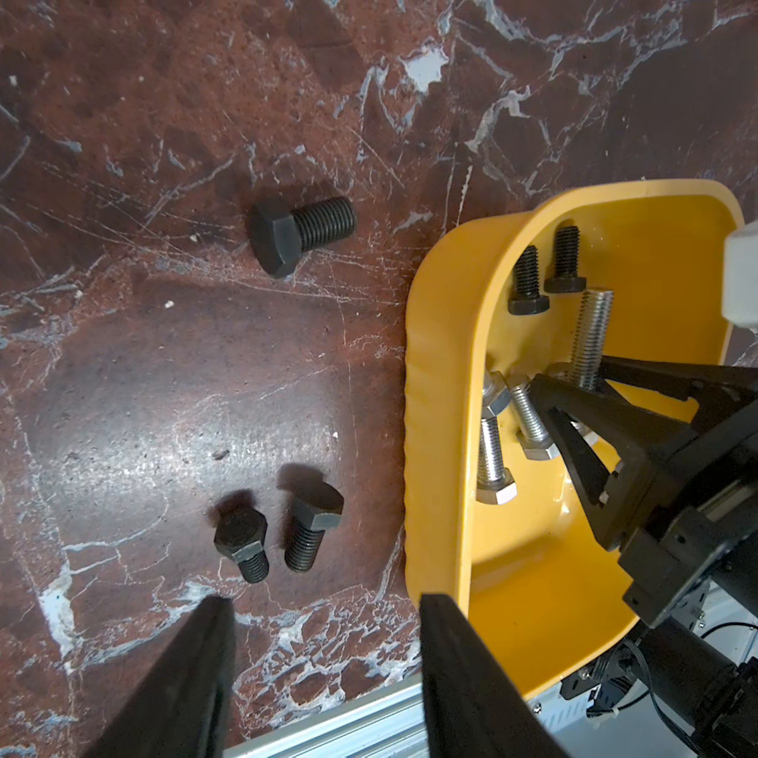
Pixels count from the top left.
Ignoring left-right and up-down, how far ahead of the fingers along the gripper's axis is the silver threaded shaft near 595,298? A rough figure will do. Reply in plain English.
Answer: Roughly 0.14 m.
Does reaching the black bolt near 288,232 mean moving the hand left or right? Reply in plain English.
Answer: For the black bolt near 288,232, it's left.
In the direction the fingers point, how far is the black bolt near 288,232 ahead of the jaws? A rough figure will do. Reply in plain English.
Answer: 0.10 m ahead.
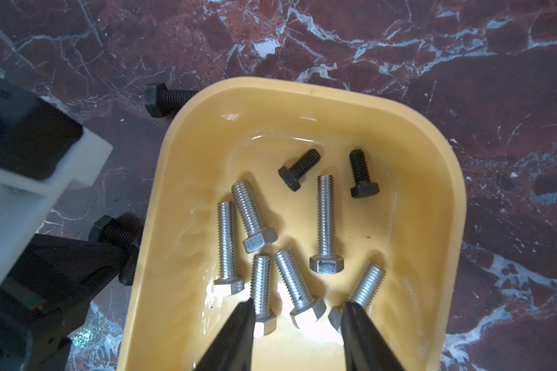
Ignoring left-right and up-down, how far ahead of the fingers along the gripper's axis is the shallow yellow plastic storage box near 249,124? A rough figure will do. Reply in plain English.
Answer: Roughly 0.11 m.
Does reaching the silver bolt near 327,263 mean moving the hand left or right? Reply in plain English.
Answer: For the silver bolt near 327,263, it's right.
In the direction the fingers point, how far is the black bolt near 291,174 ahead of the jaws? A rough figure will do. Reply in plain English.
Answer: 0.09 m ahead.
